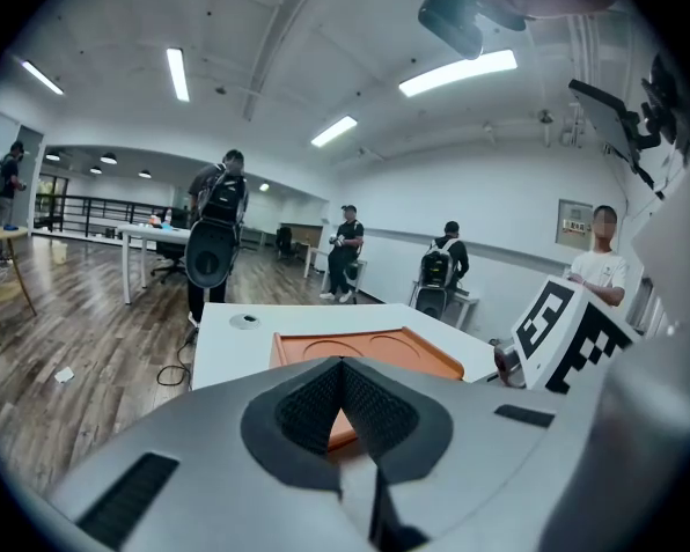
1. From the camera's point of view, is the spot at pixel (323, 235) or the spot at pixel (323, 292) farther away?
The spot at pixel (323, 235).
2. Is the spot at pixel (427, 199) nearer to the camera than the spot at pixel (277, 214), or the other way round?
The spot at pixel (427, 199).
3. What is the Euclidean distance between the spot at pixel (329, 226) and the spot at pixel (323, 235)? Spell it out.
Thirty-three centimetres.
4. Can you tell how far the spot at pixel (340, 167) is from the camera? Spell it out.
Four hundred twenty-seven centimetres.
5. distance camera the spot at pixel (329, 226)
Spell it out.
Four hundred eighty-one centimetres.
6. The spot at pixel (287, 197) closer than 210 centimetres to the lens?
No.
